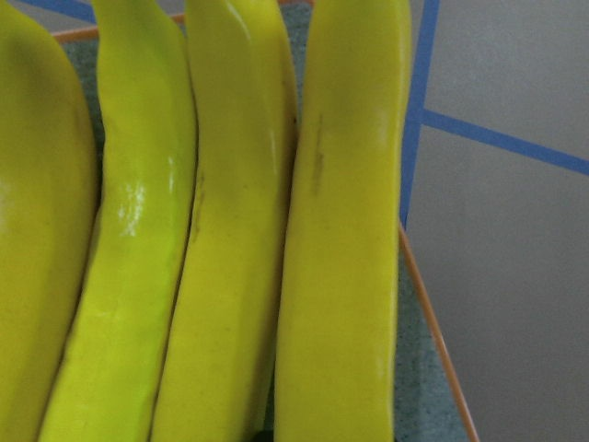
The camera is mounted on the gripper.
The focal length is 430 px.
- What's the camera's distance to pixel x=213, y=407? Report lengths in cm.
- About 13.8 cm.
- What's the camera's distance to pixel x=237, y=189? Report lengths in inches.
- Its depth is about 5.5 in.
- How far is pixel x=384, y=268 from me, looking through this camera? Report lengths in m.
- Looks like 0.128 m.
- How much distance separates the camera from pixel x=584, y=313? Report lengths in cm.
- Its depth is about 25.2 cm.
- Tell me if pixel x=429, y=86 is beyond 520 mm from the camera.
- No
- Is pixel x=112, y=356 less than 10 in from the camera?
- Yes
